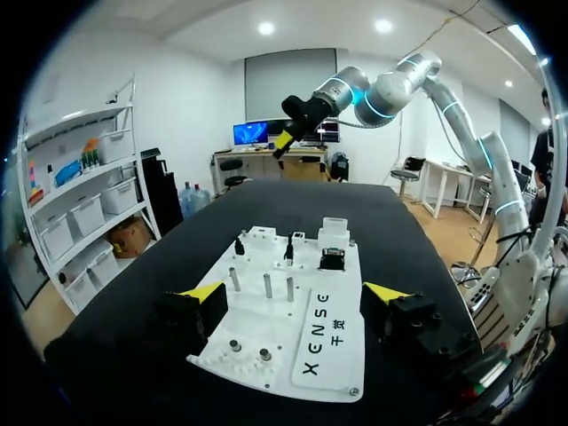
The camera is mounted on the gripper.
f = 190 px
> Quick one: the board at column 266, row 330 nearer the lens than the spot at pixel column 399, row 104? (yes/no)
yes
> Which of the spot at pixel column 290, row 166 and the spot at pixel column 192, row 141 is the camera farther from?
spot at pixel column 192, row 141
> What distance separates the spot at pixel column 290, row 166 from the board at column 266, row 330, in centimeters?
178
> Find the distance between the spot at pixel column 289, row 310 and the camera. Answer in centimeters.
22
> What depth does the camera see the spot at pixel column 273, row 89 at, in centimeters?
279
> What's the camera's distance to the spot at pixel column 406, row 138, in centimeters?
245
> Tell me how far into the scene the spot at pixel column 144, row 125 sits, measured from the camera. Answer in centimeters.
137
